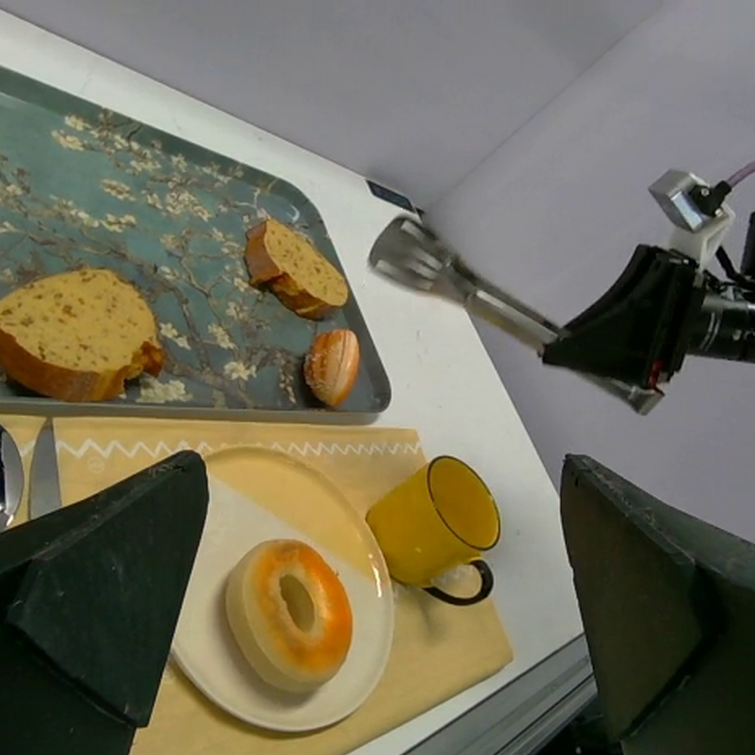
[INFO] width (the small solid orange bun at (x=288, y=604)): 7.8 centimetres
